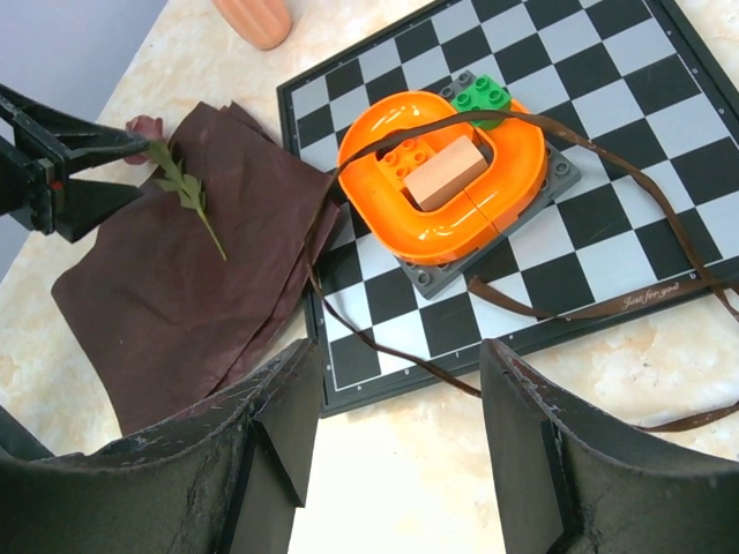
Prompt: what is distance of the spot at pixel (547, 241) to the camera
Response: It's roughly 30.7 centimeters from the lens.

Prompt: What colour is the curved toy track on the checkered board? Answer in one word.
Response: Orange

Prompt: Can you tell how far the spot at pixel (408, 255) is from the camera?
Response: Roughly 31.9 centimeters from the viewpoint.

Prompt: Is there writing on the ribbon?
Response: Yes, the ribbon has the words "Just for you" on it.

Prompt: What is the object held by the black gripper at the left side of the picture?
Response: A pink rose

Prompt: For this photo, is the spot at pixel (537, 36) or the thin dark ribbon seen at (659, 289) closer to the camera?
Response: The thin dark ribbon seen at (659, 289), I think.

